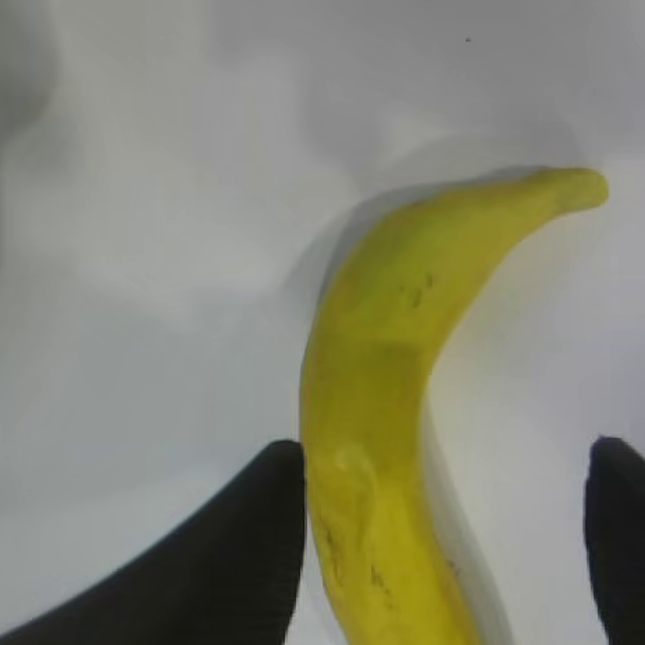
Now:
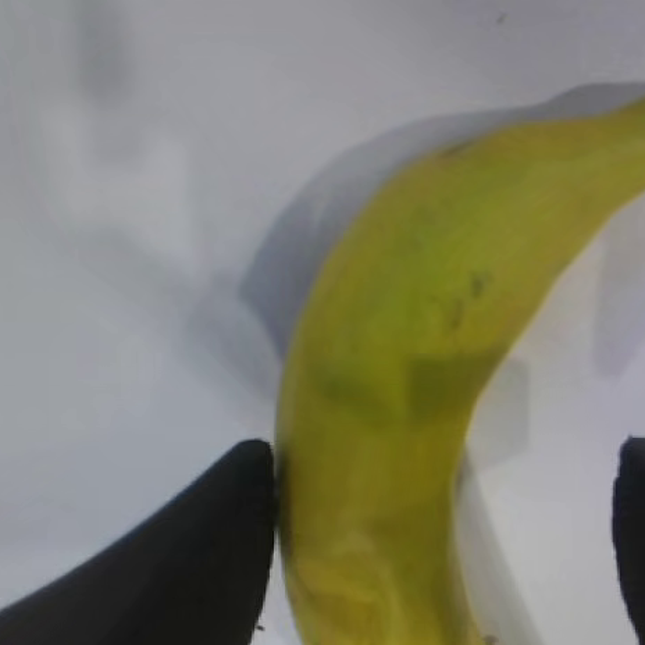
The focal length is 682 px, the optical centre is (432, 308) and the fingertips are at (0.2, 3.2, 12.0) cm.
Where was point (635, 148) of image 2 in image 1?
[528, 202]
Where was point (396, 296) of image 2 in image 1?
[380, 283]
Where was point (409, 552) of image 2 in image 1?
[388, 456]
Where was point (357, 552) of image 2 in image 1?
[353, 454]
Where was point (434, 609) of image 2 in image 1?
[404, 495]
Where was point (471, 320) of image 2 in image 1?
[427, 301]
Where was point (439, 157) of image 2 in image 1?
[408, 207]
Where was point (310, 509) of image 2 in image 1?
[322, 421]
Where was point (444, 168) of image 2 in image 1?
[411, 213]
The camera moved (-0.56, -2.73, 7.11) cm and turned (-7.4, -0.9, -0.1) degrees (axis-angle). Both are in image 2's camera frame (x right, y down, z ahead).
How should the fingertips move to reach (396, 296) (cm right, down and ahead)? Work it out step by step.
In image 1: (380, 283)
Lens distortion: small
With the camera's turn undone = (380, 283) rotated by (7.4, 0.9, 0.1) degrees = (390, 194)
Shift in y = 194 - 296 = -102 px
Pixels from centre = 194 - 308 = -114 px
Depth = (focal length * move down - pixels from centre * move ahead) / shift = (682 * (-2.73) - (-114) * 7.11) / (-102) = (-1861.86 - (-810.54)) / (-102) = -1051.32 / (-102) = 10.3 cm
Right of the camera = (x - centre x) * depth / focal length = (396 - 432) * 10.3 / 682 = -0.5 cm
Down from the camera = (y - centre y) * depth / focal length = (296 - 308) * 10.3 / 682 = -0.2 cm
From the fingertips = (right, down, depth) - fingertips = (-0.5, -0.2, 10.3) - (0.2, 3.2, 12.0) = (-0.7, -3.4, -1.7) cm
Between the fingers? no
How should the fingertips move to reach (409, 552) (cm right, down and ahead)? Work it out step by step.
In image 1: (388, 456)
Lens distortion: small
With the camera's turn undone = (388, 456) rotated by (7.4, 0.9, 0.1) degrees = (399, 366)
Shift in y = 366 - 552 = -186 px
Pixels from centre = 366 - 308 = 58 px
Depth = (focal length * move down - pixels from centre * move ahead) / shift = (682 * (-2.73) - 58 * 7.11) / (-186) = (-1861.86 - 412.38) / (-186) = -2274.24 / (-186) = 12.2 cm
Right of the camera = (x - centre x) * depth / focal length = (409 - 432) * 12.2 / 682 = -0.4 cm
Down from the camera = (y - centre y) * depth / focal length = (552 - 308) * 12.2 / 682 = 4.4 cm
From the fingertips = (right, down, depth) - fingertips = (-0.4, 4.4, 12.2) - (0.2, 3.2, 12.0) = (-0.6, 1.2, 0.2) cm
Between the fingers? maybe
